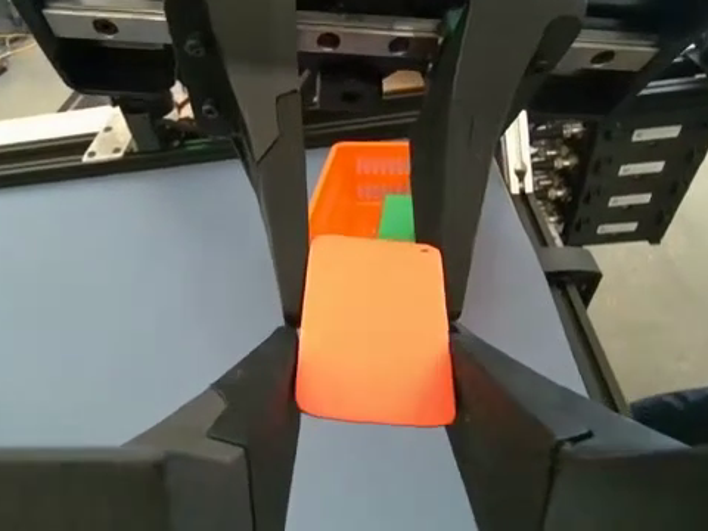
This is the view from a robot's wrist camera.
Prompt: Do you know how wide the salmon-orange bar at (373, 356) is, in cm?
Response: 3.1

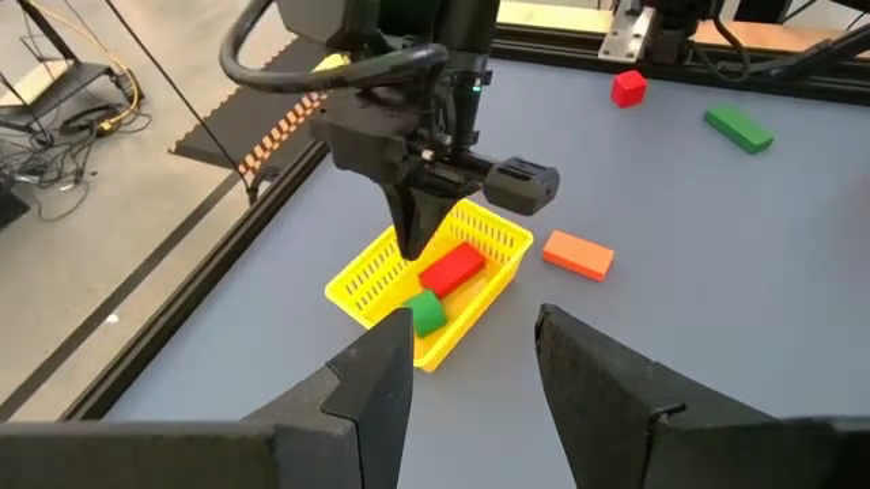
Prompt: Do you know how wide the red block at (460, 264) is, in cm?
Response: 3.3

